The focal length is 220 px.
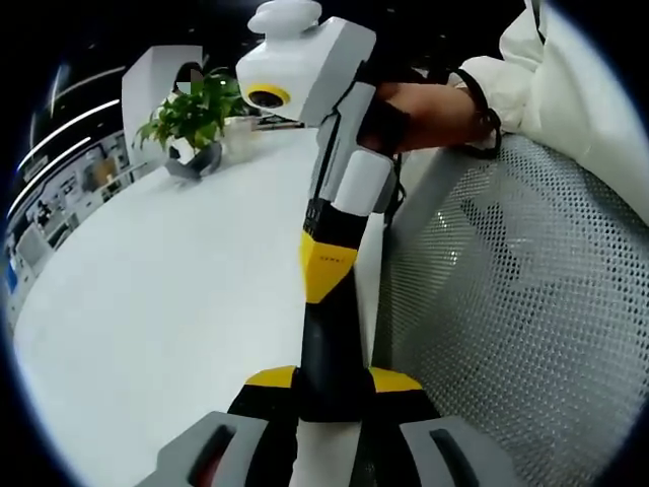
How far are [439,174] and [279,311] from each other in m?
0.193

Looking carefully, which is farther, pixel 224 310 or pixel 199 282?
pixel 199 282

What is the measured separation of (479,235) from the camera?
4.91 inches

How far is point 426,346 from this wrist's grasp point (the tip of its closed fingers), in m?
0.067

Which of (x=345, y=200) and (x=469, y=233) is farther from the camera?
(x=469, y=233)

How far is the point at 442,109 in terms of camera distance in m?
0.106

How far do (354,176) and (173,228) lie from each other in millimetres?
318

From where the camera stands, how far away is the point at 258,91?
93 millimetres

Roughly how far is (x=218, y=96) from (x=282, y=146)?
1.012 feet

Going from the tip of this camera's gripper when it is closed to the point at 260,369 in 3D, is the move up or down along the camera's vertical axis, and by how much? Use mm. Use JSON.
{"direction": "down", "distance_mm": 24}

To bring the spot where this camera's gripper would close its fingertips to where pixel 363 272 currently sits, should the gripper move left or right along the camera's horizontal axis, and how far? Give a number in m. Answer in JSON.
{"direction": "right", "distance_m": 0.028}

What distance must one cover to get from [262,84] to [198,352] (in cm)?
18.8

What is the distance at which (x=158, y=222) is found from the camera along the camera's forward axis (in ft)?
0.944

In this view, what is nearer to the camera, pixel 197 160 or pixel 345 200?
pixel 345 200

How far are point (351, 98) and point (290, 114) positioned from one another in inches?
2.16

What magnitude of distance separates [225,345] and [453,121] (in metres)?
0.235

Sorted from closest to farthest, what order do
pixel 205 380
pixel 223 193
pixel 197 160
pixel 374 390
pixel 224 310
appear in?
pixel 374 390, pixel 205 380, pixel 224 310, pixel 223 193, pixel 197 160

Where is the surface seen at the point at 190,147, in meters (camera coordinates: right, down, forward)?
(-0.433, -0.337, 0.465)

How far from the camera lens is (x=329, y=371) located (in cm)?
10.5

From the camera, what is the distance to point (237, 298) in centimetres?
17.3

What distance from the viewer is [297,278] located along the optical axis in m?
0.192

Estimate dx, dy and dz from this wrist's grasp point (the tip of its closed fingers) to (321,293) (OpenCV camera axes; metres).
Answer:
(-0.006, -0.031, 0.004)

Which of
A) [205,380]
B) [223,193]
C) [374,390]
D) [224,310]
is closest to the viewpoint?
[374,390]

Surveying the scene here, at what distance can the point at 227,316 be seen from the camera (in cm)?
15.8

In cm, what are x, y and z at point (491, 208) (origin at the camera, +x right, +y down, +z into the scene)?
(10.9, -3.7, 11.8)

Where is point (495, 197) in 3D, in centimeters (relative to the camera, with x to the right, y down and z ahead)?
(11.3, -4.5, 11.6)

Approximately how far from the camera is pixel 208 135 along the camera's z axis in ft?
1.465
